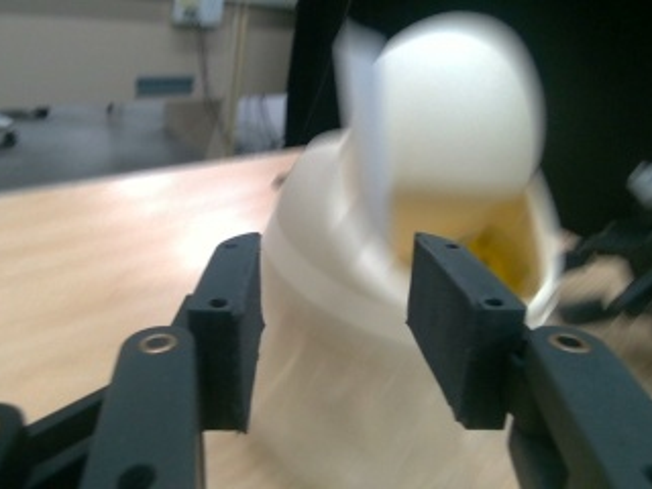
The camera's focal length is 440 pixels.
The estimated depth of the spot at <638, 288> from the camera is 340 mm.
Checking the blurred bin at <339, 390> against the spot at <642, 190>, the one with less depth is the blurred bin at <339, 390>.
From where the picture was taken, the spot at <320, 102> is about 1537 mm away.
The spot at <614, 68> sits 1089 mm from the camera.
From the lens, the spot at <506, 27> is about 1241 mm away.
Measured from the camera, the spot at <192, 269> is 371 mm away.
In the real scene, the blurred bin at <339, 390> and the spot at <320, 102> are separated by 1468 mm, point to point.
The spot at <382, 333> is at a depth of 158 mm.
